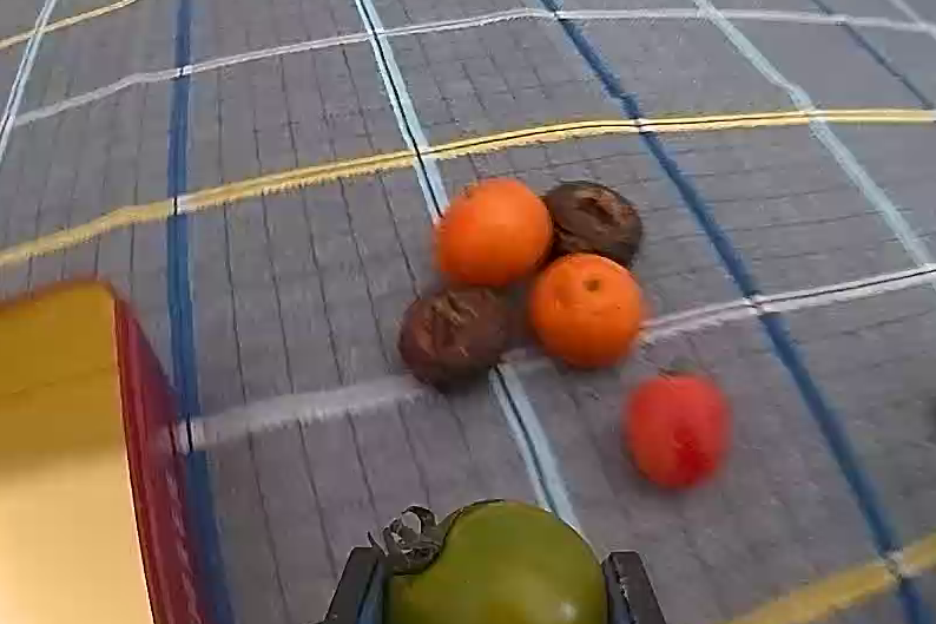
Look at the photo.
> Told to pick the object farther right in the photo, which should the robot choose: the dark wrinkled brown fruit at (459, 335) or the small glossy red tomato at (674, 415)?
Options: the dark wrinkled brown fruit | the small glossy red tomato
the small glossy red tomato
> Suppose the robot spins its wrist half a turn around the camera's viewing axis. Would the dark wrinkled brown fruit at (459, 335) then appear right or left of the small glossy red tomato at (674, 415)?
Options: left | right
right
